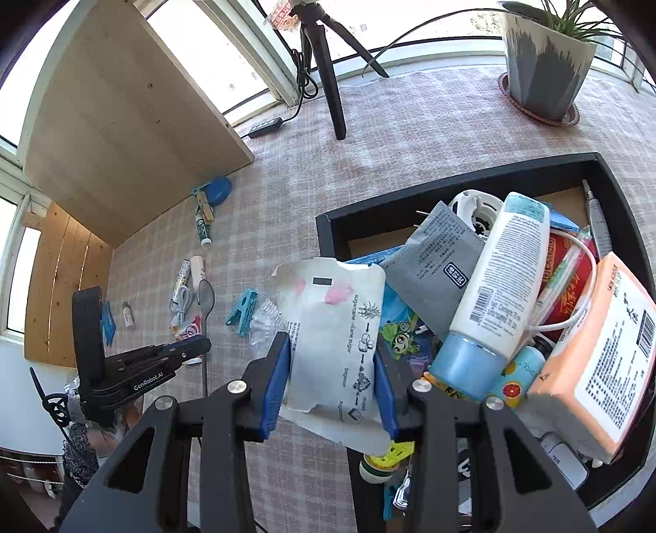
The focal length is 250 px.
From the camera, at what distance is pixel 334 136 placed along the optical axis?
0.306 meters

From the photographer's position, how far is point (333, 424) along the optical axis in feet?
0.337

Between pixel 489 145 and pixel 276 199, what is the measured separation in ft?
0.897

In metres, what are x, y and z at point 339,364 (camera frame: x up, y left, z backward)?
(-0.039, -0.004, -0.104)

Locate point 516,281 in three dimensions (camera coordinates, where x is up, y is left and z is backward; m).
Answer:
(-0.005, -0.111, -0.120)

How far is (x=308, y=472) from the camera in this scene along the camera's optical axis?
0.205 meters

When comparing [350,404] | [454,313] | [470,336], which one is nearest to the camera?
[350,404]

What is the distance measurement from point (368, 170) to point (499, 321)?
21.5 cm

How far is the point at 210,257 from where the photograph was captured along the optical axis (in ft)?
1.103

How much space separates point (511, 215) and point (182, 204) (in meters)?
0.501

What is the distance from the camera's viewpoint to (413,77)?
0.939 ft

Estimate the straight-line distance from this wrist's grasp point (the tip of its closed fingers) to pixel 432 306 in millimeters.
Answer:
76

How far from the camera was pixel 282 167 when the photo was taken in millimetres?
326

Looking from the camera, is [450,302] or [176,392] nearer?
[450,302]

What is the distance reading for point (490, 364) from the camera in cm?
11.5

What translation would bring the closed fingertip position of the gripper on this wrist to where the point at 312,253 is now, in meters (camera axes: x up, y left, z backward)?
(0.057, 0.019, -0.139)

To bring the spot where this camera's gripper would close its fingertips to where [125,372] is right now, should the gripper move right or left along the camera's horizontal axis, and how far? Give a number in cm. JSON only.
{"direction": "left", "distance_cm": 18.6}

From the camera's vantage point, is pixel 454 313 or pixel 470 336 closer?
pixel 470 336

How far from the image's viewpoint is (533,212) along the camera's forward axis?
12.8 cm

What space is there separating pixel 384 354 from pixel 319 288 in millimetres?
42

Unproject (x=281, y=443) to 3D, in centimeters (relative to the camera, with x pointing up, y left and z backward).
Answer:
(-18.3, 5.1, -22.5)

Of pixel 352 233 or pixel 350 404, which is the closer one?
pixel 350 404

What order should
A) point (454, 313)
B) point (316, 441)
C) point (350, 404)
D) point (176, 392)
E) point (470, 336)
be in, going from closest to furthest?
point (350, 404) < point (470, 336) < point (454, 313) < point (316, 441) < point (176, 392)

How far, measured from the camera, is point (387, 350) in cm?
10.2

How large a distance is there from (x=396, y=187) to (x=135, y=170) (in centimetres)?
44.0

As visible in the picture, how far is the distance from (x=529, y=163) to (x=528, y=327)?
144 millimetres

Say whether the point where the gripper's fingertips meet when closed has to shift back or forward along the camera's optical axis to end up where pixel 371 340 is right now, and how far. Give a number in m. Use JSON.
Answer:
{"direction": "back", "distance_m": 0.026}
